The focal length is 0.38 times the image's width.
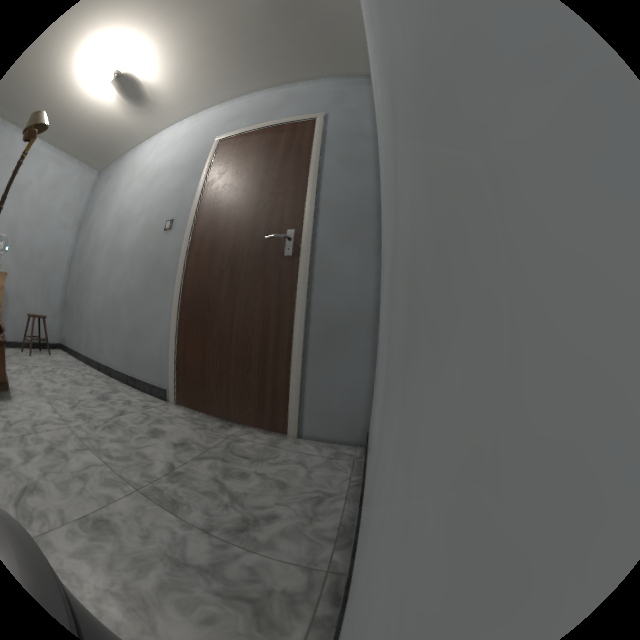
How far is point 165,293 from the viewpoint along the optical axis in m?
1.387

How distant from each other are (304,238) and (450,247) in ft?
3.865

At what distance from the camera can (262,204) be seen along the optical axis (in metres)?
1.272

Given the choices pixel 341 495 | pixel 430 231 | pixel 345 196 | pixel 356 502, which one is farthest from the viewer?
pixel 345 196

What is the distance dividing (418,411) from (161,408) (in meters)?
1.564

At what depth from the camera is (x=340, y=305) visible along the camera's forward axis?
1.127 meters

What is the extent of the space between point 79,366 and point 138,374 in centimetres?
103.1

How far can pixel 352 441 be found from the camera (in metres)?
1.061

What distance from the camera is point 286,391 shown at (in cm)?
115.4

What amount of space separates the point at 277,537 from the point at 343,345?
2.741 ft

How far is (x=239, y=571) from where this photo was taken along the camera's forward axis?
29.4 cm

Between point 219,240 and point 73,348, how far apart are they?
2.485m

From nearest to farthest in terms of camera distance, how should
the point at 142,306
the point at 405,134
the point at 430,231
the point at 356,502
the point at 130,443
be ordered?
the point at 430,231, the point at 405,134, the point at 356,502, the point at 130,443, the point at 142,306

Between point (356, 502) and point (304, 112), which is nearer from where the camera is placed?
point (356, 502)

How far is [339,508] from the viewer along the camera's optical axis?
58.1 centimetres

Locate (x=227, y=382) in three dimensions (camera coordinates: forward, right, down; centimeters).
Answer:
(123.0, -50.9, 34.4)

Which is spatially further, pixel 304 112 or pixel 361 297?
pixel 304 112

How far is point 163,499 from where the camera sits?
46.7 cm

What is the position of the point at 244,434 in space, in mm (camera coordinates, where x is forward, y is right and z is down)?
(1083, -382, 579)

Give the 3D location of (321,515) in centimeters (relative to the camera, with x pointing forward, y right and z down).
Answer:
(54.4, 0.4, 57.3)

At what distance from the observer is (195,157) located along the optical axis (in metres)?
1.472

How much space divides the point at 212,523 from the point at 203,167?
6.773 feet

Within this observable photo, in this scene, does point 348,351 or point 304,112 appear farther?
point 304,112
